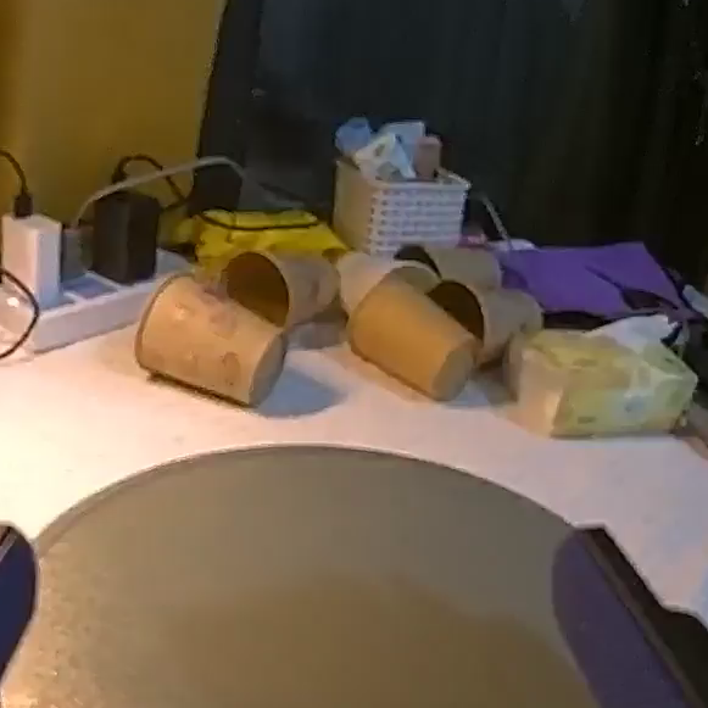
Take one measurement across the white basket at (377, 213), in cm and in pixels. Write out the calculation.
Actual size: about 12.1 cm
Edges: (334, 205), (463, 219)
Size in the image = sqrt((463 - 334)^2 + (219 - 205)^2) = 130 px
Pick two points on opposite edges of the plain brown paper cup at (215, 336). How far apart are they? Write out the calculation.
Actual size: about 6.0 cm
Edges: (191, 385), (233, 301)
Size in the image = sqrt((233 - 191)^2 + (385 - 301)^2) = 94 px
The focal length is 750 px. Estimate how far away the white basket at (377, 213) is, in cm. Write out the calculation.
Distance = focal length * actual size / size in the image = 750 * 12.1 / 130 = 69.8 cm
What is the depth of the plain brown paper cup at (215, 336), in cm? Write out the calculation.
Distance = focal length * actual size / size in the image = 750 * 6.0 / 94 = 47.9 cm
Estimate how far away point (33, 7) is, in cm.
48.6
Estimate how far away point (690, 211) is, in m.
1.131
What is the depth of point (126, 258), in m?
0.582
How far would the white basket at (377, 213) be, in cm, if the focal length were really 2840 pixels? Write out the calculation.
Distance = focal length * actual size / size in the image = 2840 * 12.1 / 130 = 264.3 cm
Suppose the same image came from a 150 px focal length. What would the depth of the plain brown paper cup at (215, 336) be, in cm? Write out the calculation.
Distance = focal length * actual size / size in the image = 150 * 6.0 / 94 = 9.6 cm
